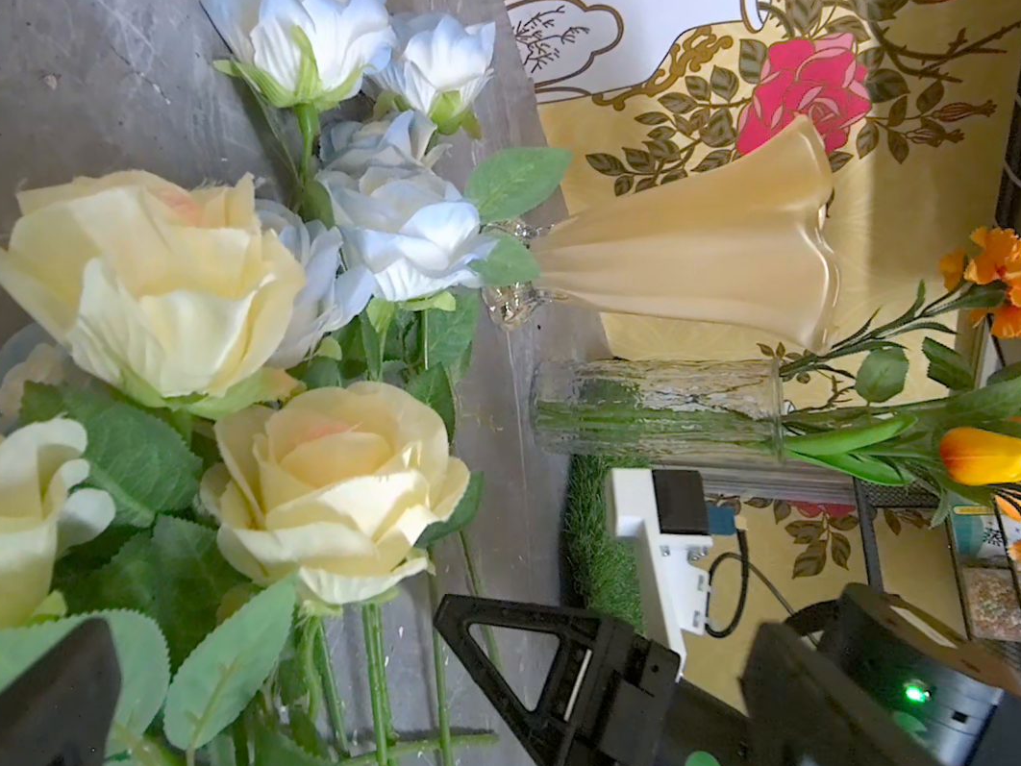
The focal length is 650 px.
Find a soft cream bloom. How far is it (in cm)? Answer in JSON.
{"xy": [336, 480], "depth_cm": 17.9}
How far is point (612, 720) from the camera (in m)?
0.264
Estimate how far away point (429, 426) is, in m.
0.211
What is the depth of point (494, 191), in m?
0.337
